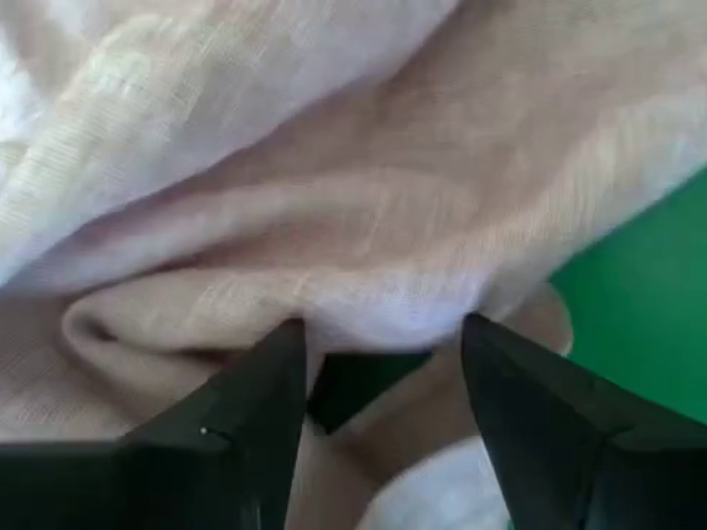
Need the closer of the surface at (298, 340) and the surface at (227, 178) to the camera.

surface at (298, 340)

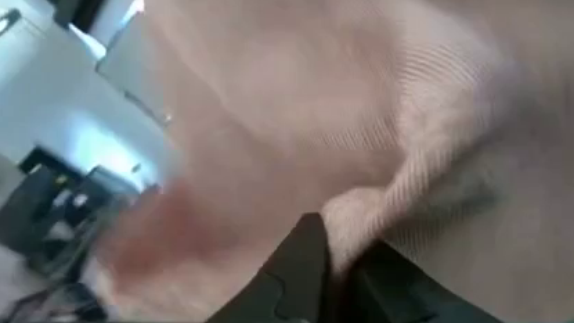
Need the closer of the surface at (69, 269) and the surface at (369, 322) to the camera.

surface at (369, 322)

